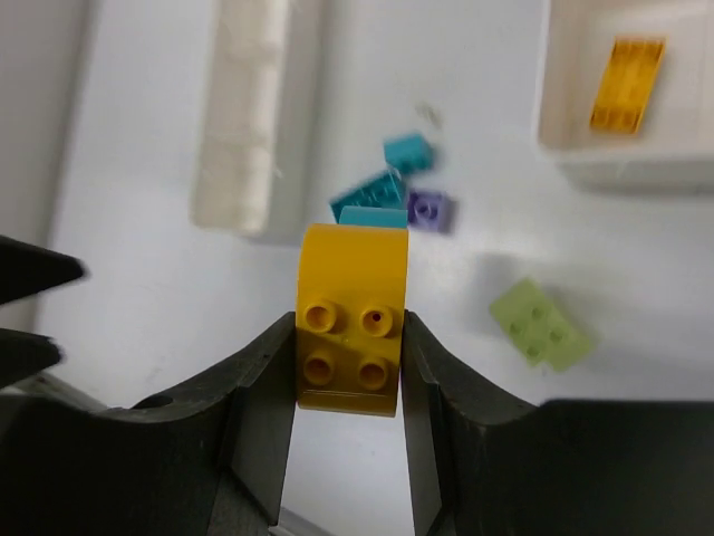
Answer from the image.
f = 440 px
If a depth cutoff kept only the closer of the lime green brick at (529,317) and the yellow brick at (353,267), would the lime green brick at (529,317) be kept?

no

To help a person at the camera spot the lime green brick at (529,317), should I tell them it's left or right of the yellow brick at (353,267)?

right

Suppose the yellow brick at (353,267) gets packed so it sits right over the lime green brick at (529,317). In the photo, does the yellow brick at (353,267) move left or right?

right

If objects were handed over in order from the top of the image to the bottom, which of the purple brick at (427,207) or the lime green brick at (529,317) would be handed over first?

the purple brick

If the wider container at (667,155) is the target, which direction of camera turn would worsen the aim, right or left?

left

